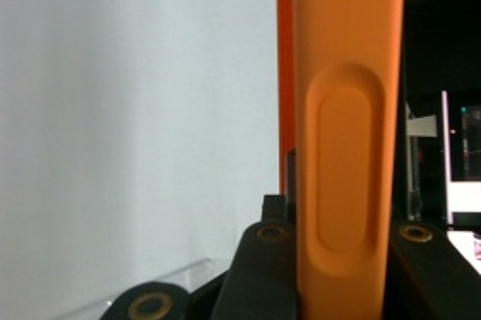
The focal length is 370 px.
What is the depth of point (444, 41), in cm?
169.1
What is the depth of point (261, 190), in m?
0.369
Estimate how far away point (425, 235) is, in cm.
7.3
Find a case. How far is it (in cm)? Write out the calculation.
Location: (350, 161)
Edges: (298, 154), (394, 154)
Size in the image = 394 - 298 = 96 px
True size ≈ 1.3 cm
Distance = focal length × true size / size in the image = 370 × 1.3 / 96 = 5.0 cm
